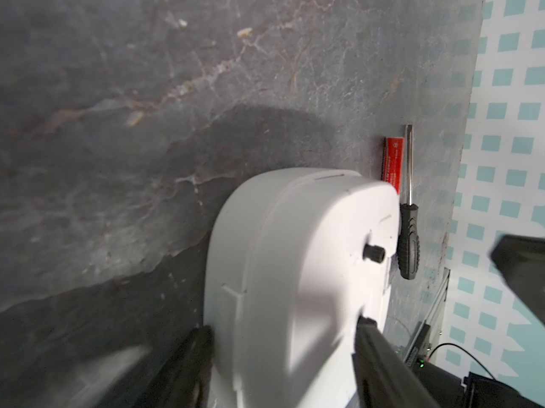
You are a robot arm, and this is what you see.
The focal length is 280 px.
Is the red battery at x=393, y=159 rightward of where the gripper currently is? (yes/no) yes
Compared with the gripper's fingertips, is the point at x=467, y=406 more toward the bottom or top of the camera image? bottom
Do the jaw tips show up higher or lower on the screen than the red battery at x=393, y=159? lower
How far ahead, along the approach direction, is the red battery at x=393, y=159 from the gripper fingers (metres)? roughly 0.136 m
